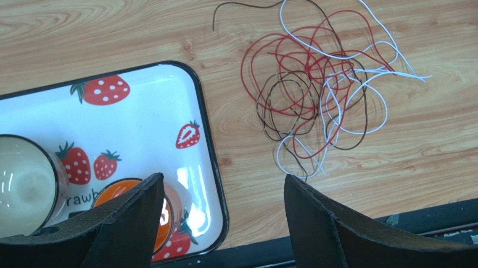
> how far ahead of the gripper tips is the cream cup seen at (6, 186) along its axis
around 10.2 centimetres
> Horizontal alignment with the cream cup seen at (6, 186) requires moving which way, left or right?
left
